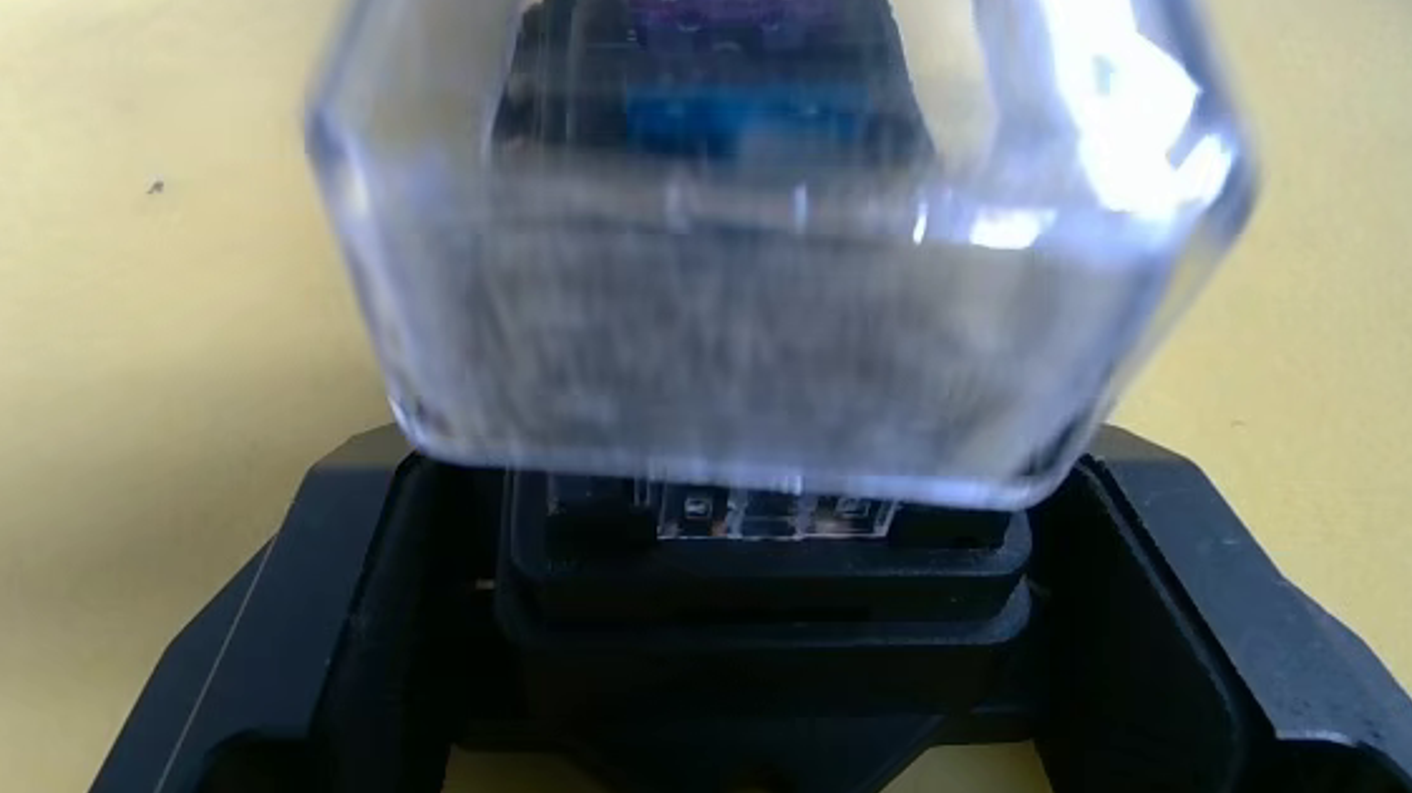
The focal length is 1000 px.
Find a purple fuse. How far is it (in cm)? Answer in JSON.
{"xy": [673, 8], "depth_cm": 9.0}
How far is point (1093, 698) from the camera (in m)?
0.07
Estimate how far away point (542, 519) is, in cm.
7.0
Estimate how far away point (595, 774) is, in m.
0.08
